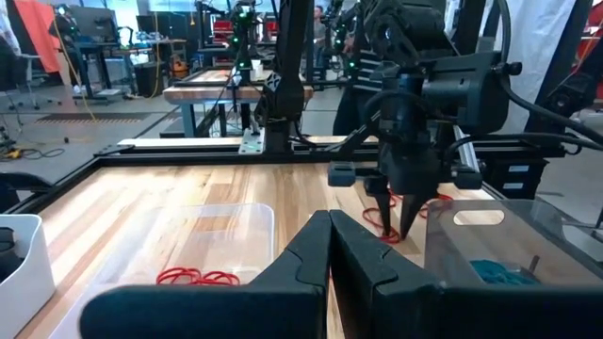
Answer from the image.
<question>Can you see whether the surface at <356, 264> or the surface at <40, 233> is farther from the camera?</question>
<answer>The surface at <40, 233></answer>
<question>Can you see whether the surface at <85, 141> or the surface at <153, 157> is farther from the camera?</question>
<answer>The surface at <85, 141></answer>
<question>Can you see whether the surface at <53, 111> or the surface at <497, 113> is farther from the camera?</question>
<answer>The surface at <53, 111></answer>
